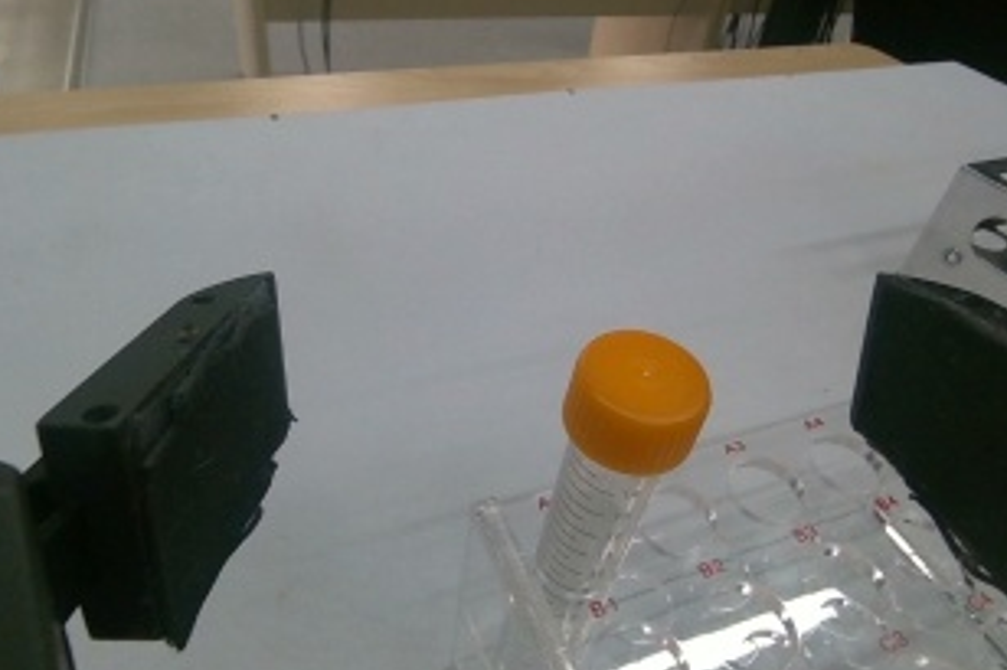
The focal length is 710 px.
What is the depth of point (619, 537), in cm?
11.9
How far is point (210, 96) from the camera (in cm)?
46.3
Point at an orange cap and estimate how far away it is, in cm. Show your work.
Location: (639, 397)
Endpoints: (603, 466), (666, 340)
Apparent size = sqrt((666 - 603)^2 + (466 - 340)^2) = 141 px
Real size: about 2.2 cm
Depth = focal length * real size / apparent size = 710 * 2.2 / 141 = 11.1 cm
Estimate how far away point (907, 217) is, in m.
0.400
